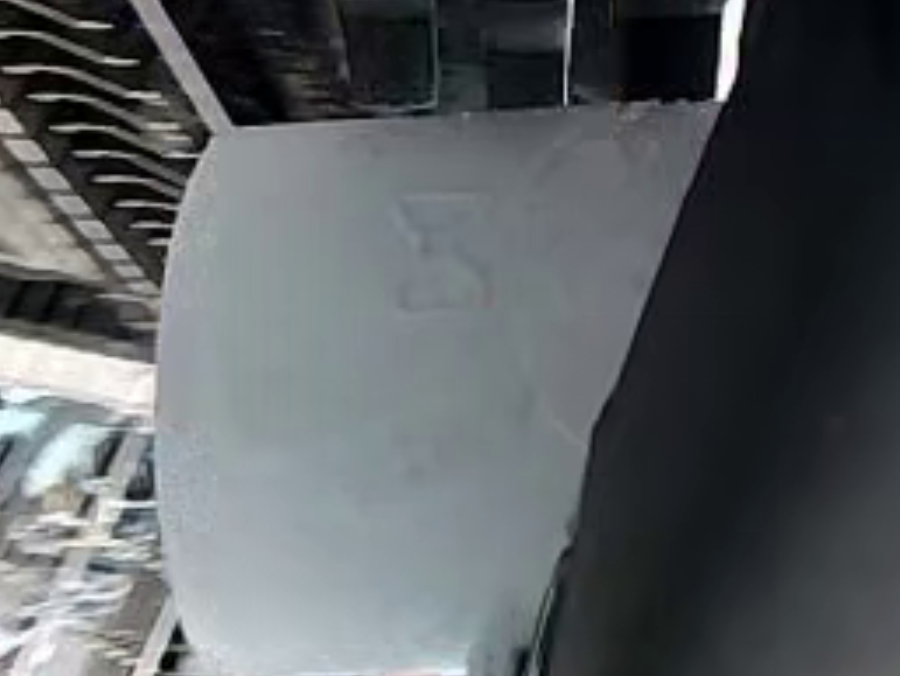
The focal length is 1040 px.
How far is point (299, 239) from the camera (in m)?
0.100
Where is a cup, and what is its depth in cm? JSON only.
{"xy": [379, 390], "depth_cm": 9.5}
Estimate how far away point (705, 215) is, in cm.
5.4
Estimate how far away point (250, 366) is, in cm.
9.7
